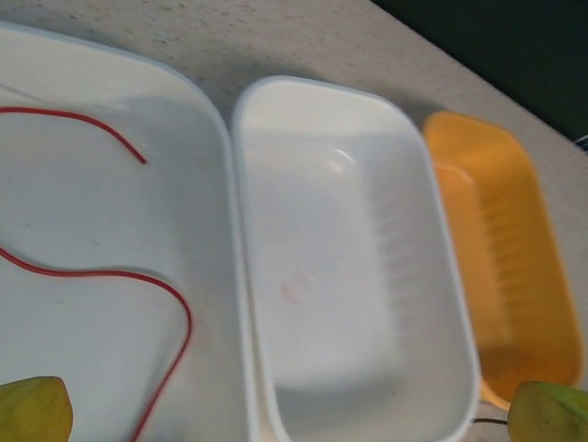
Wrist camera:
Q: Depth estimate for the spot at (34, 19), please. In m, please.
A: 0.282
Q: Range to the spot at (486, 234) (m)?
A: 0.463
Q: Next, the distance between the spot at (78, 18) and the spot at (584, 401). In m, please.
A: 0.340
Q: Which one is closer to the lens, the spot at (0, 434) or the spot at (78, 18), in this image?
A: spot at (0, 434)
Q: Which is nearer in depth, the spot at (88, 157) or the spot at (584, 401)?
A: spot at (584, 401)
